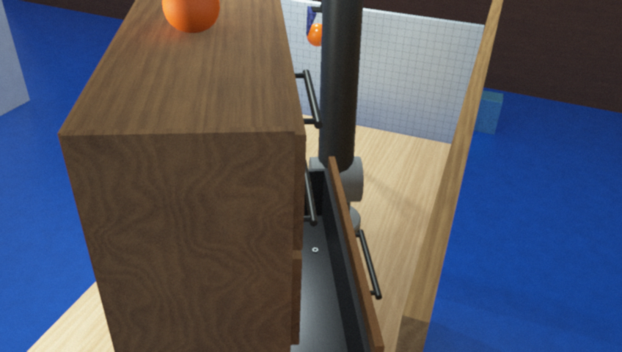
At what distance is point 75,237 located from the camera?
8.011 ft

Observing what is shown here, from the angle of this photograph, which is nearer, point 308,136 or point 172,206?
point 172,206

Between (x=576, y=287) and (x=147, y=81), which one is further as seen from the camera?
(x=576, y=287)

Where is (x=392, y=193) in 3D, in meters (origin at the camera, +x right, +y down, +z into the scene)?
(0.220, 0.046, 1.443)

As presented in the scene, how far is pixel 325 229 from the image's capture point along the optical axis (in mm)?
1038

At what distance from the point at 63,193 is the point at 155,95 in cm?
247.4

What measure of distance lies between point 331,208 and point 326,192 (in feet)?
0.195

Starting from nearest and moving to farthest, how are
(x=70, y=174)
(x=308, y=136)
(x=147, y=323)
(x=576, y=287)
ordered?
(x=70, y=174)
(x=147, y=323)
(x=308, y=136)
(x=576, y=287)

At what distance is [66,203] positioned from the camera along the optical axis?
2647 mm

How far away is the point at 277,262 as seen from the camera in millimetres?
543

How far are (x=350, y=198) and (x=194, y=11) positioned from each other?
26.50 inches

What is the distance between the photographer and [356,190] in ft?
3.910

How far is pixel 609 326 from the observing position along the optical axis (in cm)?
211.2

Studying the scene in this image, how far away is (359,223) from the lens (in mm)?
1278

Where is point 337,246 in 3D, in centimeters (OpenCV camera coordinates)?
(4.3, 11.8, 89.2)

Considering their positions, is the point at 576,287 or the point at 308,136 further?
the point at 576,287

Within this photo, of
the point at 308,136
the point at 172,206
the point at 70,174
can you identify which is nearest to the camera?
the point at 70,174

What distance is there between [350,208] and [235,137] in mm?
886

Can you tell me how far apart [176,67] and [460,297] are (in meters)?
1.916

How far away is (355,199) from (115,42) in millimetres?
705

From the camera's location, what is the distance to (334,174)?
96.9 centimetres

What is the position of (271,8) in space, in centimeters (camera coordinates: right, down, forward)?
(-5.6, -23.5, 75.3)

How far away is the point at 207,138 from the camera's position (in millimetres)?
456
